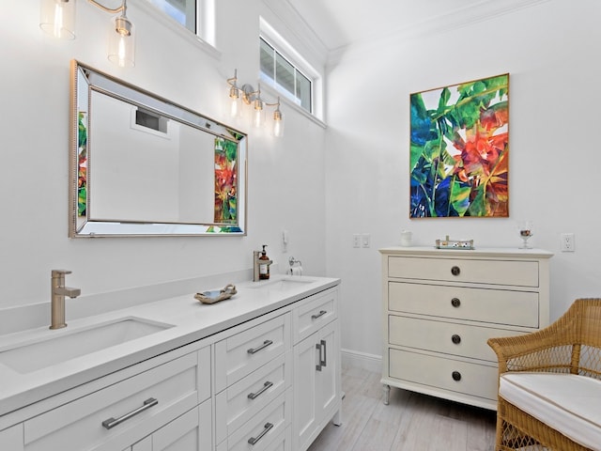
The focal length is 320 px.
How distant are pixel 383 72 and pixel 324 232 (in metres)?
1.49

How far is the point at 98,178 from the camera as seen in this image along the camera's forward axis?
4.08 ft

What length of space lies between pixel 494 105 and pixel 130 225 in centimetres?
250

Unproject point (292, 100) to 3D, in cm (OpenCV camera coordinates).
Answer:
(-7, -105, 271)

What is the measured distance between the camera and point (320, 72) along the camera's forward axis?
302cm

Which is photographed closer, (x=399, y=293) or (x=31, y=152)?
(x=31, y=152)

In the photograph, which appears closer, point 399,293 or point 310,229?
point 399,293

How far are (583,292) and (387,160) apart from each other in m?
1.62

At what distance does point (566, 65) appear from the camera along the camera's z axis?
2180 mm

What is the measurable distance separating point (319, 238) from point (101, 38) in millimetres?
2099

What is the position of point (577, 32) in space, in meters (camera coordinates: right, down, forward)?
(1.85, -1.29, 2.16)

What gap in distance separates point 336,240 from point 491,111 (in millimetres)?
1565

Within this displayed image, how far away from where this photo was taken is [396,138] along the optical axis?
108 inches

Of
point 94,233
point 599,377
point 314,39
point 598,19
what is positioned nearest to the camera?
point 94,233

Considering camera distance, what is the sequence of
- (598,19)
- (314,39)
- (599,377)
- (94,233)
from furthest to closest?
(314,39) → (598,19) → (599,377) → (94,233)

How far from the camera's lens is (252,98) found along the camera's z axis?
1.98 metres

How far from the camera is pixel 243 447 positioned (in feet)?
3.90

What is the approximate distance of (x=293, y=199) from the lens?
99.5 inches

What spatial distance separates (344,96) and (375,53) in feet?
1.42

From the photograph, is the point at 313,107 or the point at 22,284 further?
the point at 313,107

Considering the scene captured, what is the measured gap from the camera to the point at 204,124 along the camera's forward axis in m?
1.71

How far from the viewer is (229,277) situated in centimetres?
186

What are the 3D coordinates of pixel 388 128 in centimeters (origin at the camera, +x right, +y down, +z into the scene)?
(75, -83, 277)
